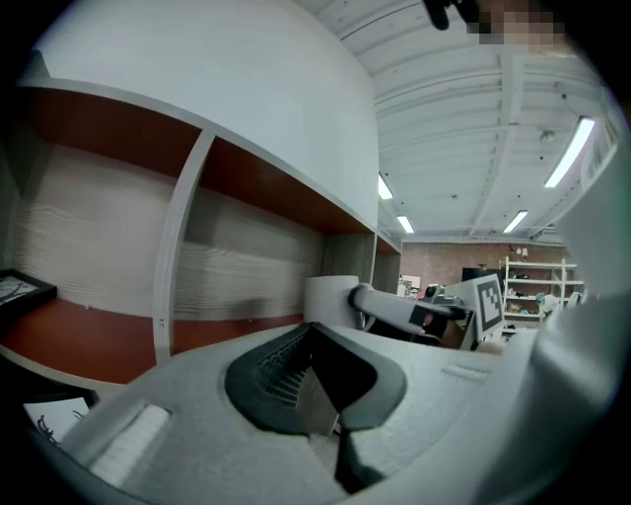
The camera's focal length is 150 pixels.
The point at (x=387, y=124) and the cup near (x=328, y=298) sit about 218.6 cm from each other.
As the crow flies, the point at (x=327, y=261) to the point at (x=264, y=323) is 20.4 cm.
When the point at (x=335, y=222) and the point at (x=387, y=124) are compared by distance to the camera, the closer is the point at (x=335, y=222).
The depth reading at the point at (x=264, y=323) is 24.4 cm.
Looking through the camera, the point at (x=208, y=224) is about 19.5 cm away.
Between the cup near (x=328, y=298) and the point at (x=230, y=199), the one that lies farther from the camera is the point at (x=230, y=199).
